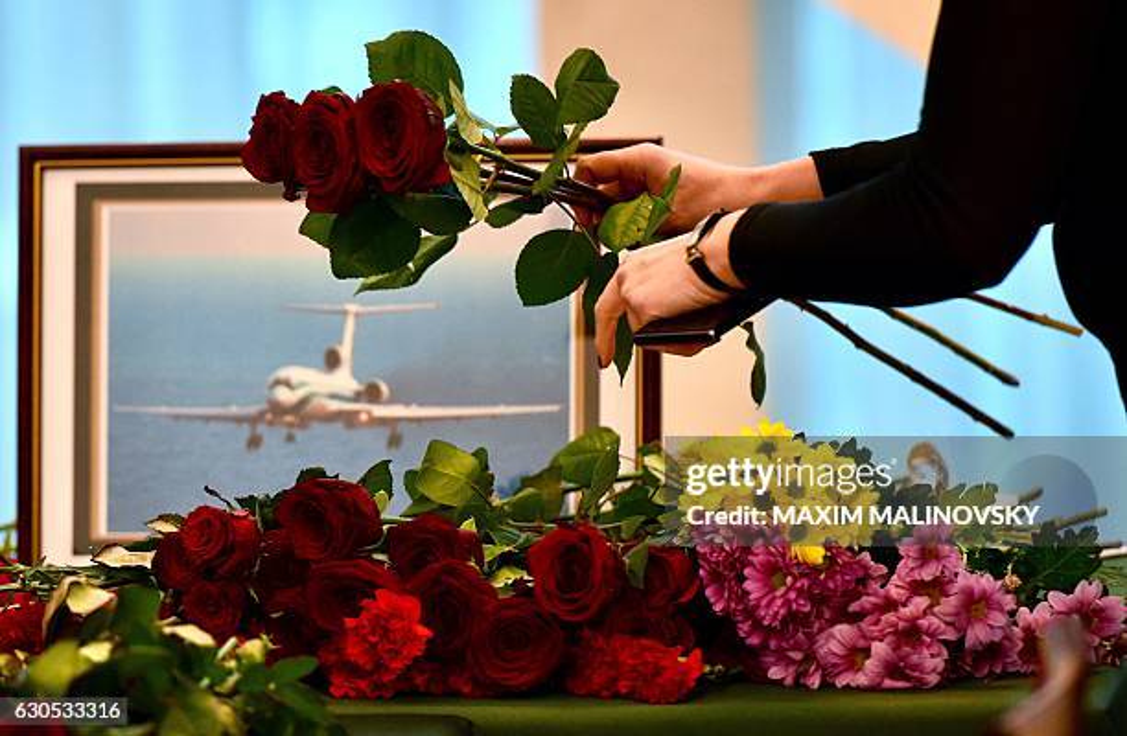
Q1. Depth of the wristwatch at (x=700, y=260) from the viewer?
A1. From the lens, the wristwatch at (x=700, y=260) is about 159 centimeters away.

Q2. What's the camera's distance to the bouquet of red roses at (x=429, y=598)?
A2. The depth of the bouquet of red roses at (x=429, y=598) is 174 centimeters.

